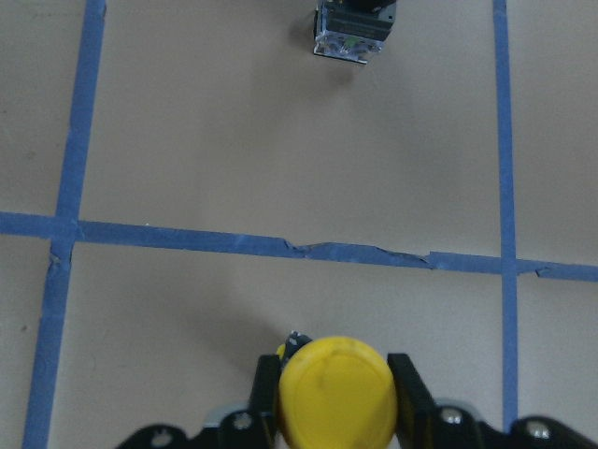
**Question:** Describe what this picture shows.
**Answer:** A black gripper is around a round yellow object above a beige surface marked with lines of blue tape, with a small dark object near the top edge.

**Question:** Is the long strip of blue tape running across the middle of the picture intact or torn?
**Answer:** It is torn along part of its edge.

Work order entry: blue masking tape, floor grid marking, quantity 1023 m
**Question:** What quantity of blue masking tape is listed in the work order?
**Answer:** 1023 m

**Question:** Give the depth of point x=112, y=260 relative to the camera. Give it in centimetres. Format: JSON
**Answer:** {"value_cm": 20}

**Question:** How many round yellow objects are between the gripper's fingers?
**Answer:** One

